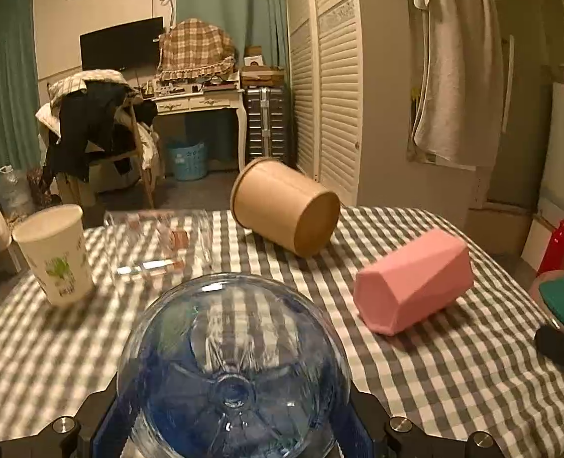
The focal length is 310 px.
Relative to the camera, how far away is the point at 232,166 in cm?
251.1

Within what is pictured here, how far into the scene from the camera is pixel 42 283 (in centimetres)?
21.4

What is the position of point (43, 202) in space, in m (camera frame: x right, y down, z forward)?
(-1.958, -0.317, 2.036)

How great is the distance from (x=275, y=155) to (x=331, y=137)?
0.69 meters

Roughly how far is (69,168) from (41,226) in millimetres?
1414

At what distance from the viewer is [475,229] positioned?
1361 mm

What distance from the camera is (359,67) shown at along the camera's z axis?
993 millimetres

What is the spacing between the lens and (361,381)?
17.6 centimetres

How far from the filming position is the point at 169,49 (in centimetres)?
201.7

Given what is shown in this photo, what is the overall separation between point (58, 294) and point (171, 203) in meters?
1.79

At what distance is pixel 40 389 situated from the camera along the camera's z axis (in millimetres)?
144

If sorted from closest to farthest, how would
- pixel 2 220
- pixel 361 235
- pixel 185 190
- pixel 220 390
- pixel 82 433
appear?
pixel 82 433 < pixel 220 390 < pixel 361 235 < pixel 2 220 < pixel 185 190

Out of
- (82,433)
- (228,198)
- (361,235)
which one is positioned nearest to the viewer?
(82,433)

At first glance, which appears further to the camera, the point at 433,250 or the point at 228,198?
the point at 228,198

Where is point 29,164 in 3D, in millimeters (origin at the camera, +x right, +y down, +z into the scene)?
(-2432, -786, 2288)

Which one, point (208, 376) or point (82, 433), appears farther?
point (208, 376)

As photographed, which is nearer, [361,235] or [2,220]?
[361,235]

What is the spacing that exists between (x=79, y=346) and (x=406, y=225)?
0.40m

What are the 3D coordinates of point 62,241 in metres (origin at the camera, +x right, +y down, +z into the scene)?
(-0.179, 0.004, 0.208)

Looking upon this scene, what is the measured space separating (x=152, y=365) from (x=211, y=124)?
248.3 cm

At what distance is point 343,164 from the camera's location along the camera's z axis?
1450mm

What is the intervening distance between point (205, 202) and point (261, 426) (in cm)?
192.2

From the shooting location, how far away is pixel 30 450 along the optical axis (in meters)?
0.04
